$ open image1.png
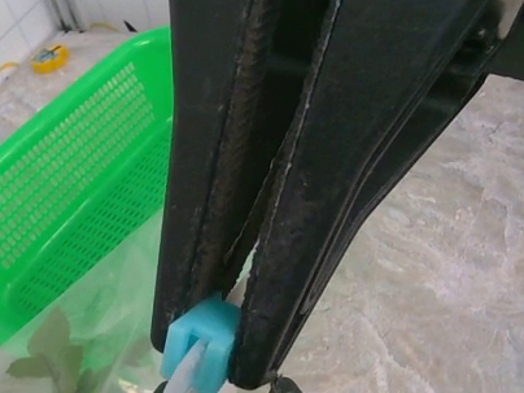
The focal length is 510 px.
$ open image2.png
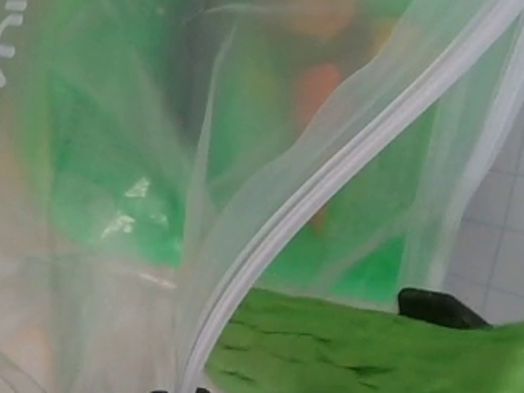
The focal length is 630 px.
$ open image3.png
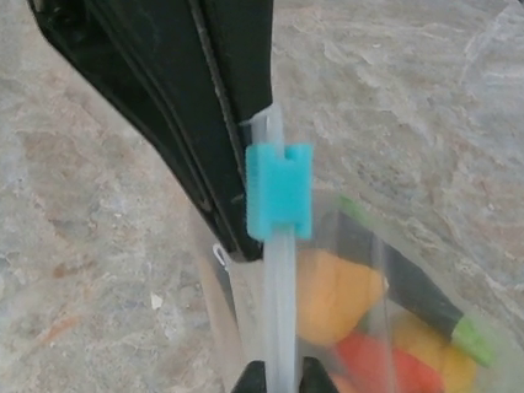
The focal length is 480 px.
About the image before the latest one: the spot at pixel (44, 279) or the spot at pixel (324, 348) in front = spot at pixel (324, 348)
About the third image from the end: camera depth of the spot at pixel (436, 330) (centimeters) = 38.5
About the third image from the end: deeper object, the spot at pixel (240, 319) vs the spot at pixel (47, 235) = spot at pixel (47, 235)
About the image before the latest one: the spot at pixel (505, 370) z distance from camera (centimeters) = 13.4
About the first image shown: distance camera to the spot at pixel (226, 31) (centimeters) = 6.3
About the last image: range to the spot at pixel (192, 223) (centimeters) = 39.3
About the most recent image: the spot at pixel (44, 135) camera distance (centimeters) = 40.9
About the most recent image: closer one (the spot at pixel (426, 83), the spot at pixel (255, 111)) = spot at pixel (255, 111)
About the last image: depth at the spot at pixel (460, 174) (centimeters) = 48.8
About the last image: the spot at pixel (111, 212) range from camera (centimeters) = 38.4
